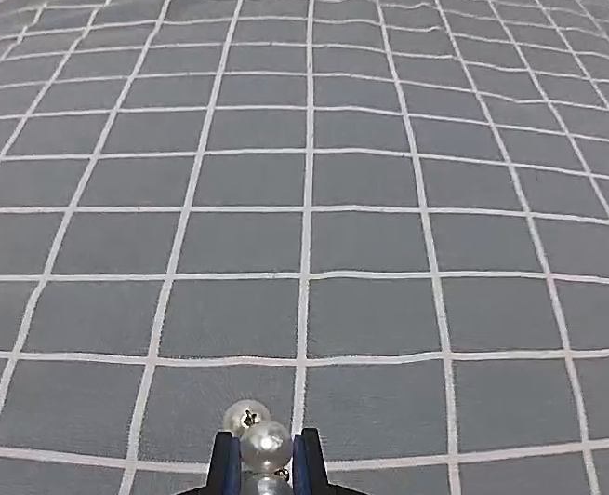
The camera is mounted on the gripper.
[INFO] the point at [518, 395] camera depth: 7.1 in
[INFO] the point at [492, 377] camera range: 7.3 in
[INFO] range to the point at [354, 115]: 11.3 in
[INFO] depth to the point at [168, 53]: 12.7 in
